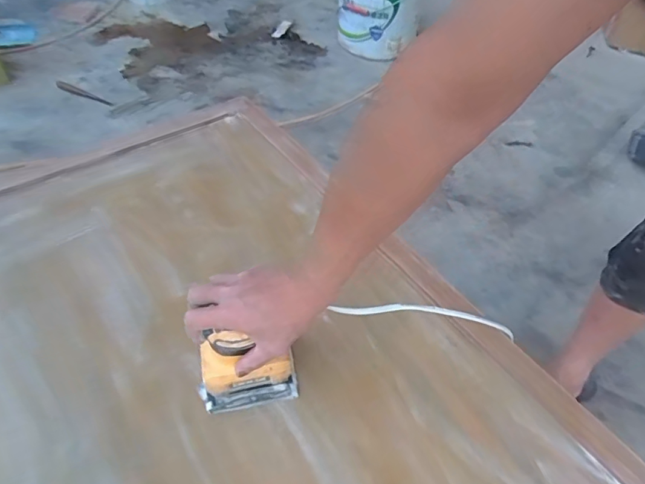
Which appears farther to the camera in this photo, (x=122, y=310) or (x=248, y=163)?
(x=248, y=163)

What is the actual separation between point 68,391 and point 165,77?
1.067 m

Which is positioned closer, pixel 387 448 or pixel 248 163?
pixel 387 448

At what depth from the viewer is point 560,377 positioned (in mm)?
715

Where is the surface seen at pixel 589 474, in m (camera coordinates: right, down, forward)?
(0.305, 0.265, 0.512)

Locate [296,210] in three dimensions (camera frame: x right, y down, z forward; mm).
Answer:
(-38, -51, 775)

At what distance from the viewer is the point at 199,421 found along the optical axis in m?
0.553

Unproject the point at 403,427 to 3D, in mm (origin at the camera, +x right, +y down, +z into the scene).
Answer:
(98, 220, 558)

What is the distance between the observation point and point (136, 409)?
57.1cm

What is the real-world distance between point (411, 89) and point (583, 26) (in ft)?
0.325

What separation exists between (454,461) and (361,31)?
1.271m

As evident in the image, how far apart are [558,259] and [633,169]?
461 mm

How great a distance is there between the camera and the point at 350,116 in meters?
1.317

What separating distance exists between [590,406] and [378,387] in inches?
18.89

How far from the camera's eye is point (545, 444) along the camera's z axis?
536 mm

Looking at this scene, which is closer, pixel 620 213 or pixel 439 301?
pixel 439 301

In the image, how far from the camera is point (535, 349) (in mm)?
847

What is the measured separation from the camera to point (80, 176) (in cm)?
82.1

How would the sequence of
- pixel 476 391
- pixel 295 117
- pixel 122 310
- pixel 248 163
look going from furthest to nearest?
pixel 295 117, pixel 248 163, pixel 122 310, pixel 476 391

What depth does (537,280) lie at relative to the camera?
98.9cm

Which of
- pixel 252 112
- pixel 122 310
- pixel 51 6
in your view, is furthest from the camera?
pixel 51 6

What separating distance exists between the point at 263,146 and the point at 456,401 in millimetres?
553

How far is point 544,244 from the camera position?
3.410 ft
